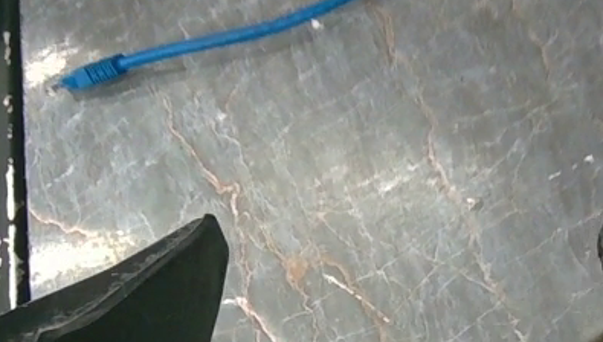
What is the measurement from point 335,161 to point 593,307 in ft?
0.386

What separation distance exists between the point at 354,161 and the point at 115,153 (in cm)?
12.0

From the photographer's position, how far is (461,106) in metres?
0.258

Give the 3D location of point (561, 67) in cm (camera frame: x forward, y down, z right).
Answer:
(24.2, -4.0, 10.0)

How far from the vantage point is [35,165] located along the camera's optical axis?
1.139 ft

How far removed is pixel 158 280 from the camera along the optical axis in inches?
4.56

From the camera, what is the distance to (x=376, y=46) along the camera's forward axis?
0.279 metres

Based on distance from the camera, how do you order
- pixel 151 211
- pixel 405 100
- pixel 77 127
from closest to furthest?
1. pixel 405 100
2. pixel 151 211
3. pixel 77 127

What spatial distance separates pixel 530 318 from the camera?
0.761 feet

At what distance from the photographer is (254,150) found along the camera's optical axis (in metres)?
0.296

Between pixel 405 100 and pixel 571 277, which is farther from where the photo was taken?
pixel 405 100

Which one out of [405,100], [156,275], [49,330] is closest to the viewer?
[49,330]

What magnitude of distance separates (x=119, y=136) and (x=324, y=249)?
119 millimetres

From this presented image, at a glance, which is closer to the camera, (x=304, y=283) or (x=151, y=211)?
(x=304, y=283)

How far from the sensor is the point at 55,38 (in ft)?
1.173

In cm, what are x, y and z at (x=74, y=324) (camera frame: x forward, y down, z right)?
(9.3, 2.0, -2.9)

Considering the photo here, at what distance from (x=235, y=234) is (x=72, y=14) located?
0.497ft

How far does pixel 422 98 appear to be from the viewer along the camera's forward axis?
0.265 m

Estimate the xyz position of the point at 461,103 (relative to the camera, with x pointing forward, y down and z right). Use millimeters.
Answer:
(258, -27, 64)

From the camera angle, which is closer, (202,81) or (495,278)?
(495,278)

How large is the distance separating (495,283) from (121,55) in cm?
19.8

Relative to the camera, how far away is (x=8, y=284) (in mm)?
339

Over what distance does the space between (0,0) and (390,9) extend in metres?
0.218
